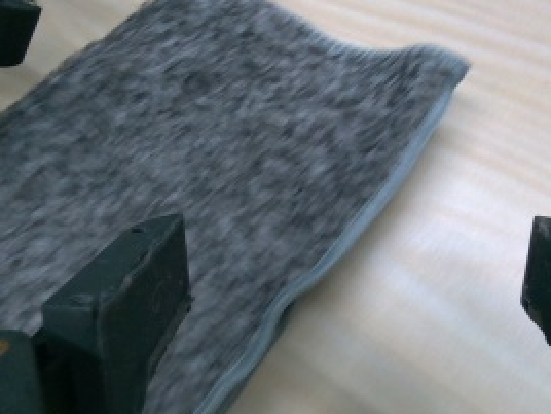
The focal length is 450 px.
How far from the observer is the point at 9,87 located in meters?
0.217

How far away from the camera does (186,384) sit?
5.32 inches

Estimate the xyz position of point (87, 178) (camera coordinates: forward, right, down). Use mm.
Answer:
(178, -71, -11)

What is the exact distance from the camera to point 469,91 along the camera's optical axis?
0.603ft

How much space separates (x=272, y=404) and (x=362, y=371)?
29 mm

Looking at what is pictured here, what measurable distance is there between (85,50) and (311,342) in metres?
0.164

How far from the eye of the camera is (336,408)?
133 millimetres

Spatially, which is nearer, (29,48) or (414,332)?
(414,332)

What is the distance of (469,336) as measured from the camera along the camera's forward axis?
0.449 ft

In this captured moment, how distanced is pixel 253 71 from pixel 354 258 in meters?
0.089

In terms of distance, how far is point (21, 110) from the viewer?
0.651 feet

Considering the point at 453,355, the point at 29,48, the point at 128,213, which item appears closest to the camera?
the point at 453,355

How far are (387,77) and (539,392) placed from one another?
122 millimetres

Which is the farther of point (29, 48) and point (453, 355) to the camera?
point (29, 48)

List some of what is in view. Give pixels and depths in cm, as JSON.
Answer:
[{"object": "towel", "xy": [169, 169], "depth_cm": 17.3}]

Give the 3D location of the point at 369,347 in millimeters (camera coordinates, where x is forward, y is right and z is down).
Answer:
(140, 30, 45)

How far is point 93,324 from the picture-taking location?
0.064 m

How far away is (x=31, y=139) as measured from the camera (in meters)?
0.190
